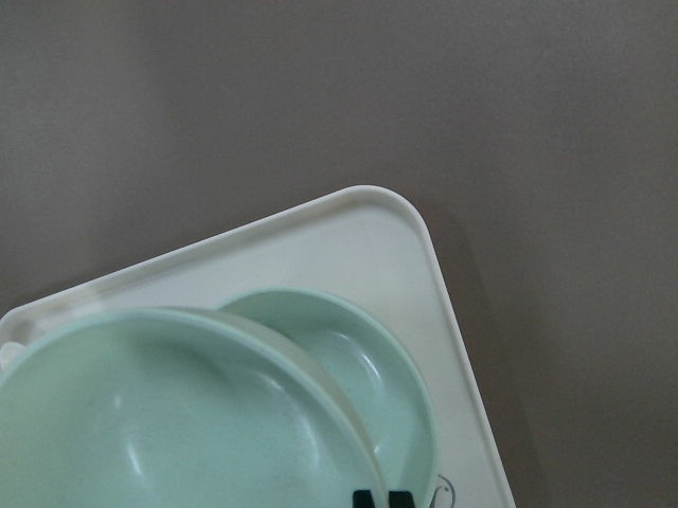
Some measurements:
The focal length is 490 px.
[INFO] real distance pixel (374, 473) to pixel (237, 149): 18.8 cm
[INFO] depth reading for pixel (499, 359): 24.9 cm
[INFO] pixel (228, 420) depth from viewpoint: 19.5 cm
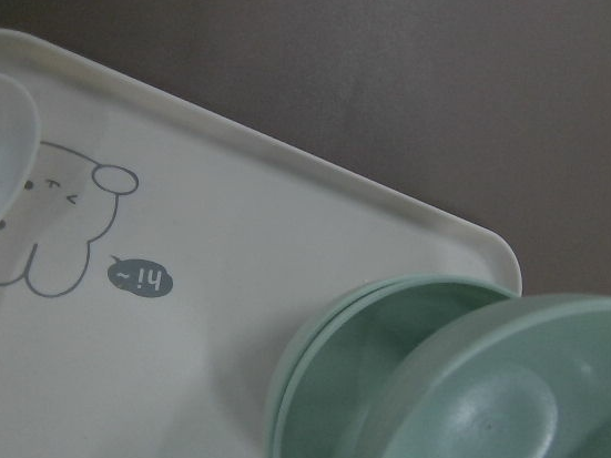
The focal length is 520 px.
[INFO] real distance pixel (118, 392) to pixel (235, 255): 8.1 cm
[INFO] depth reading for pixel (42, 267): 22.0 cm
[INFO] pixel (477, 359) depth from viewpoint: 18.6 cm
